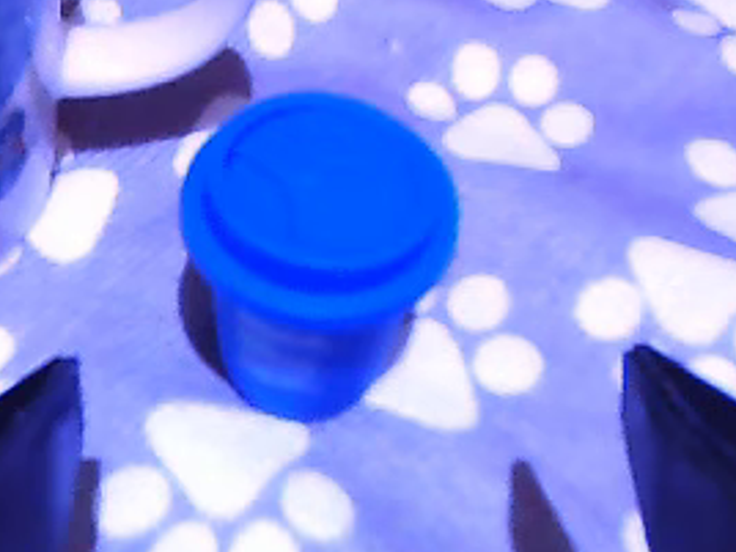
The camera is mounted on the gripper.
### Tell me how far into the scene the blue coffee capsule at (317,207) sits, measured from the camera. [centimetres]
Somewhere near 15.8 cm.

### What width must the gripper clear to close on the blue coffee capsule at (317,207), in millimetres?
My estimate is 34 mm.

